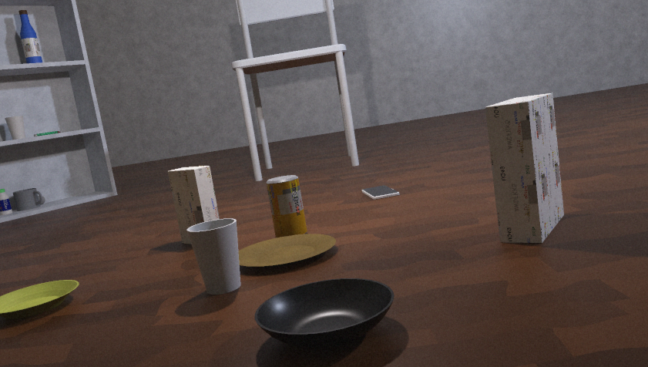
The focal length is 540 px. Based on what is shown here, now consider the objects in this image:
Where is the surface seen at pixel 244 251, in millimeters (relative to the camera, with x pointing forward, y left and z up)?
(1005, 147, -126)

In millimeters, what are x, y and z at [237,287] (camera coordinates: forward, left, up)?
(839, 133, -160)

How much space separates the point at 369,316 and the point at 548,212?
398 mm

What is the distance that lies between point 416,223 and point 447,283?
1.143 feet

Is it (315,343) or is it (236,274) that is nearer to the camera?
(315,343)

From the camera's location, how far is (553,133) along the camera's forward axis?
91.7cm

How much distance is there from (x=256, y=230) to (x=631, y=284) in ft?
2.570

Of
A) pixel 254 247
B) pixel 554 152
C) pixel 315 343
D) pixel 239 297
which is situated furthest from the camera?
pixel 254 247

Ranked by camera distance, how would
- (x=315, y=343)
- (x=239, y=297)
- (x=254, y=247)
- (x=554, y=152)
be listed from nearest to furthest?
1. (x=315, y=343)
2. (x=239, y=297)
3. (x=554, y=152)
4. (x=254, y=247)

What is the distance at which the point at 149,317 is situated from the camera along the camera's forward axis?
2.536 ft

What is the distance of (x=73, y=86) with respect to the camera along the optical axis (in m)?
2.441

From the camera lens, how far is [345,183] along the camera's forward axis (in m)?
1.692

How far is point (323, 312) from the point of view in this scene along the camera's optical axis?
2.207ft

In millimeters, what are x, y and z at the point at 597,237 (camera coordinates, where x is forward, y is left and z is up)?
(809, -406, -81)

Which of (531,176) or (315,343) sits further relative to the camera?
(531,176)

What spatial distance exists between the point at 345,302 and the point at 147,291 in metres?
0.390

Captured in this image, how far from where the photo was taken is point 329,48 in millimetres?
2020

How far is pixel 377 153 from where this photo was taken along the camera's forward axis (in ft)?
7.819

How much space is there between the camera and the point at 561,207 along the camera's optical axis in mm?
941

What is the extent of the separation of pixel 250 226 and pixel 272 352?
702 mm

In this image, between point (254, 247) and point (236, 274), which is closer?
point (236, 274)

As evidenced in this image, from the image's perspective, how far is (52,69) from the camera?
2.316m

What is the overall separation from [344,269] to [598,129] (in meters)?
1.586
